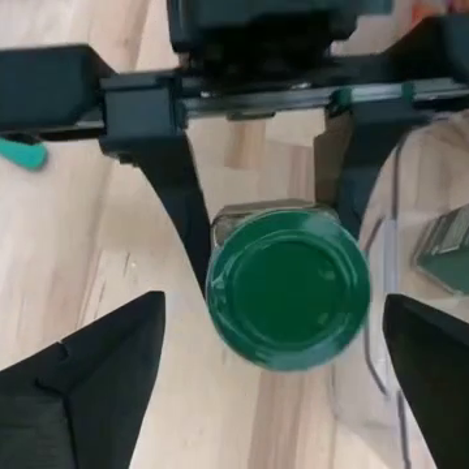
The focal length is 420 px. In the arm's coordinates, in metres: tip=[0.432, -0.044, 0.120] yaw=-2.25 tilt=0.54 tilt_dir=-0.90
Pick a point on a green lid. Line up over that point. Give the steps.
Green lid: at (287, 289)
Going straight down, the gripper lands at: (274, 306)
Offset right in the image: about 0.003 m
Offset up in the image: about 0.005 m
Image right, in the arm's axes = (cos(yaw), sin(yaw)) = (cos(-2.25), sin(-2.25)) = (-0.628, -0.778)
Image up, in the arm's axes = (-sin(yaw), cos(yaw)) = (0.778, -0.628)
Move = offset right * image right + offset up * image up = 0.003 * (-0.628, -0.778) + 0.005 * (0.778, -0.628) = (0.002, -0.005) m
Target = tip + move = (0.432, -0.044) + (0.002, -0.005) = (0.434, -0.049) m
Length of the move = sqrt(0.002^2 + (-0.005)^2) = 0.005 m
Already lined up (within 0.02 m)? 0.005 < 0.02, so yes
